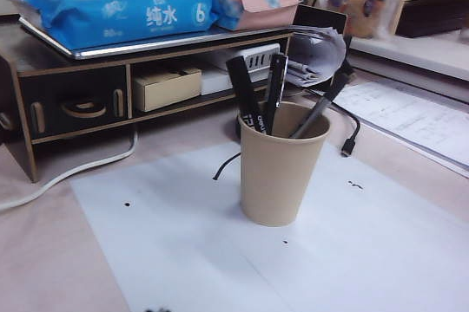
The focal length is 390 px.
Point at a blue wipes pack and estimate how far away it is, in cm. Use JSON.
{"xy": [91, 11], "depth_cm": 35.6}
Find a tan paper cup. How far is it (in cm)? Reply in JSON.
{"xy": [276, 161], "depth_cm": 31.1}
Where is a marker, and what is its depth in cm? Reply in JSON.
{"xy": [249, 113], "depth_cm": 31.9}
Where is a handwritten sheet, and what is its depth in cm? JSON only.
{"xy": [400, 109], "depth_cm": 59.6}
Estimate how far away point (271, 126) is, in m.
0.352
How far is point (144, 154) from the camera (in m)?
0.445
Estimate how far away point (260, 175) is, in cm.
32.6
